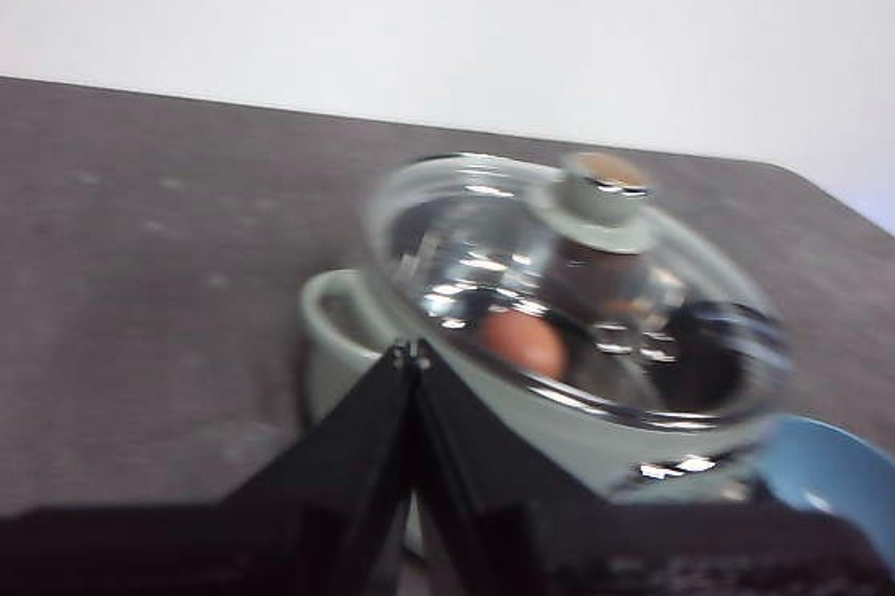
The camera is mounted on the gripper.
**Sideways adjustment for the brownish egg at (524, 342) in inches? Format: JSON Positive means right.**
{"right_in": 2.6}

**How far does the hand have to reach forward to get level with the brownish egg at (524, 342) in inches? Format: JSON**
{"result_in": 9.9}

